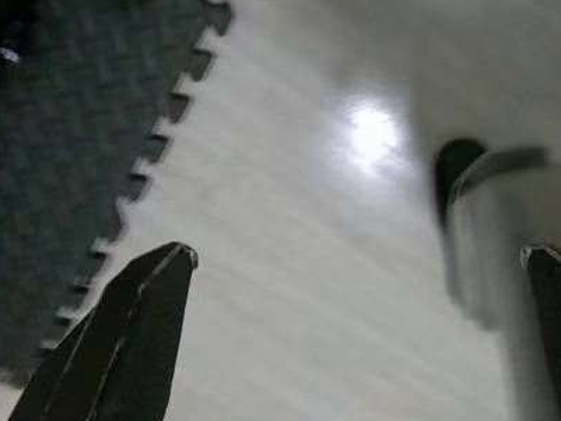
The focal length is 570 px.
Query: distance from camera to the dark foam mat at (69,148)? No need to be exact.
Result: 0.67 meters
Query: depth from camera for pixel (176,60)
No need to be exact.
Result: 0.61 meters
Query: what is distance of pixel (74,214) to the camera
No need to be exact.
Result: 0.69 meters
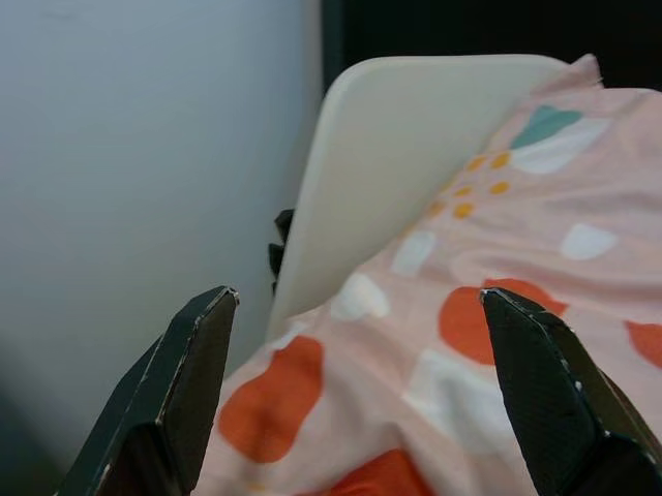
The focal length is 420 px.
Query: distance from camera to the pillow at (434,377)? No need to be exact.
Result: 0.18 meters
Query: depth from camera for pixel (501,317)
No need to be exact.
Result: 0.10 meters
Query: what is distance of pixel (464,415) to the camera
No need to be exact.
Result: 0.16 meters
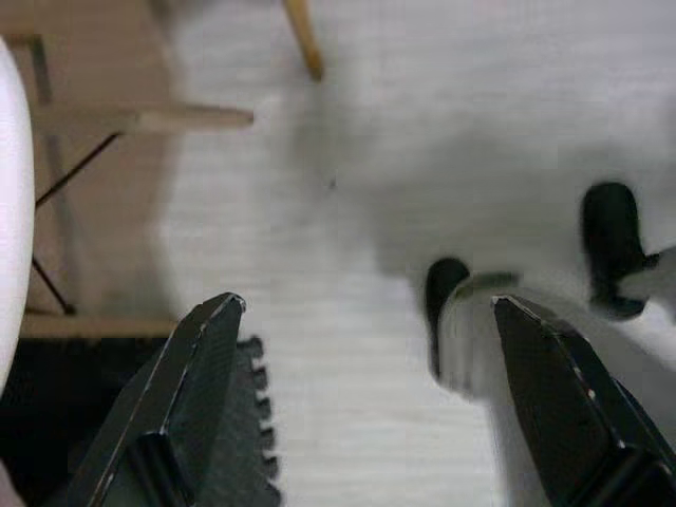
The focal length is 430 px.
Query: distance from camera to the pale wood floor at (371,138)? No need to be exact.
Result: 0.64 meters
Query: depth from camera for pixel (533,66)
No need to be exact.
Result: 0.61 meters
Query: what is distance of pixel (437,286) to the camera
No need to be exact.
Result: 0.64 meters
